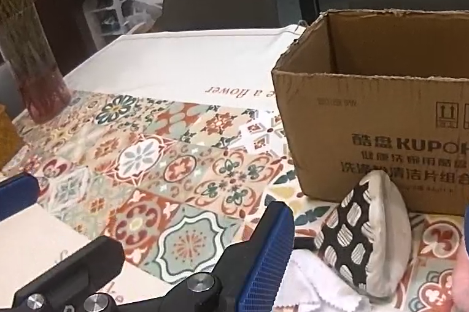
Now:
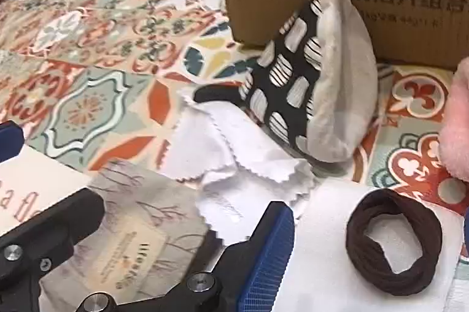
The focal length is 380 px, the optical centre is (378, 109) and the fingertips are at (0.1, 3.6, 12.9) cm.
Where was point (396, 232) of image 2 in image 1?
out of view
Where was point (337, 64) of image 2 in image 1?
[384, 236]
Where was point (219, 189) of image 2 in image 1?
out of view
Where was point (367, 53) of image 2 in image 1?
[403, 218]
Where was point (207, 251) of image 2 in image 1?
out of view
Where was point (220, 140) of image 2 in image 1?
[306, 282]
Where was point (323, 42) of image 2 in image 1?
[374, 227]
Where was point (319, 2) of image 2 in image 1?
[368, 192]
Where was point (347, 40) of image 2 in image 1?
[389, 211]
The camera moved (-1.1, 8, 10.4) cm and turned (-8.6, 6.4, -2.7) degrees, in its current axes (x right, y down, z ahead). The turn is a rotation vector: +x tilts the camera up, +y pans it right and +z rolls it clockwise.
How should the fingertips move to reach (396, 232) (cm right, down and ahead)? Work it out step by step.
Same point in image 1: out of view, so can't triangulate
Depth ~ 17.1 cm
Right of the camera ~ 0.8 cm
Down from the camera ~ 5.8 cm
From the fingertips = (right, down, depth) - fingertips = (0.8, 5.8, 17.1) - (0.1, 3.6, 12.9) = (0.7, 2.2, 4.2) cm
Would closing now pinch that exact spot? no
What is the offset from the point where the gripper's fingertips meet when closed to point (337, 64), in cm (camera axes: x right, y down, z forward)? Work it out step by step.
Same point in image 1: (384, 236)
Lens distortion: too large to triangulate
Depth ~ 18.4 cm
Right of the camera = (x - centre x) * depth / focal length = (337 - 378) * 18.4 / 380 = -2.0 cm
Down from the camera = (y - centre y) * depth / focal length = (64 - 109) * 18.4 / 380 = -2.2 cm
From the fingertips = (right, down, depth) - fingertips = (-2.0, -2.2, 18.4) - (0.1, 3.6, 12.9) = (-2.1, -5.8, 5.5) cm
Would closing now pinch that exact spot? no
